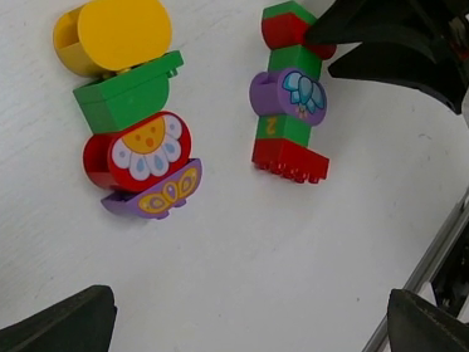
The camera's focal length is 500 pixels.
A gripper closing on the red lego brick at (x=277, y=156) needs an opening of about 3.0cm.
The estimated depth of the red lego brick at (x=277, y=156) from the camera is 39.5cm.
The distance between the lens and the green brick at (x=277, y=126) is 39.8cm.
